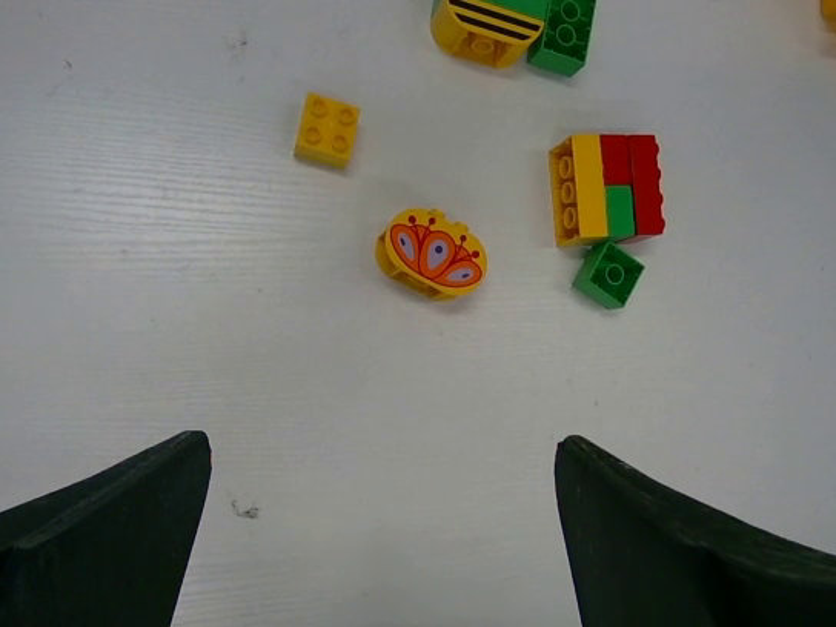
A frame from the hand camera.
If the small yellow brick @ (329,126) were nudged slightly rightward in the image, would it get farther sideways from the small green brick @ (618,195)? Answer: no
Sweeping a vertical line from the image's left edge toward its right, would it reach the small green brick @ (618,195) before the small yellow brick @ (329,126)? Answer: no
